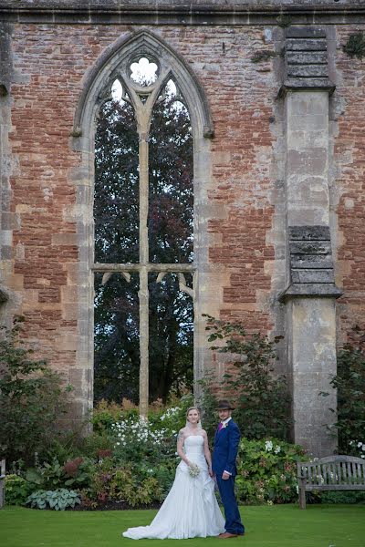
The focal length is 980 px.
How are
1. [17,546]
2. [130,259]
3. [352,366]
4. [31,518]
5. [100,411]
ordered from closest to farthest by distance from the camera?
[17,546]
[31,518]
[352,366]
[100,411]
[130,259]

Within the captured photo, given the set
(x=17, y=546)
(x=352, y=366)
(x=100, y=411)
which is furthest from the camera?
(x=100, y=411)

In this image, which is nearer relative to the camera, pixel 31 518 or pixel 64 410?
pixel 31 518

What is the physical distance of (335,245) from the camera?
14.2 m

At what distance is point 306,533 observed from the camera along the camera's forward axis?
9.41 meters

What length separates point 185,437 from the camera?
9820mm

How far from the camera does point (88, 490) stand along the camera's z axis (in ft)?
38.8

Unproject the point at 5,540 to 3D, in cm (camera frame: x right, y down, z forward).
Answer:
(-161, 242, 891)

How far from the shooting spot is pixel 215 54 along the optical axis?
571 inches

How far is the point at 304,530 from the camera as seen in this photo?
9672 mm

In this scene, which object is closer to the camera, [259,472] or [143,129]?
[259,472]

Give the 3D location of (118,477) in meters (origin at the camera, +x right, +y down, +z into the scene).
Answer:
(-0.78, 2.46, 11.86)

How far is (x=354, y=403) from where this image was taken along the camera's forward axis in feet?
42.4

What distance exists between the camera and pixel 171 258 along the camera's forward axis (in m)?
20.9

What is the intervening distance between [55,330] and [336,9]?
6.25m

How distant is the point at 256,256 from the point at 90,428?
3.39m

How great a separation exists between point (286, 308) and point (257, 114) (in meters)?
2.93

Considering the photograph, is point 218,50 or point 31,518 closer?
point 31,518

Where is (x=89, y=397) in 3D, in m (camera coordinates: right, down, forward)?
(-1.31, 1.76, 13.88)

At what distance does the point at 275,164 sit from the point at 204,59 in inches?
73.7

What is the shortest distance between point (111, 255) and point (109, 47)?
6852mm

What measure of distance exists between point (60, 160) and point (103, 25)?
2131 mm

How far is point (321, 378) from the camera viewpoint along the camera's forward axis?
13070 millimetres
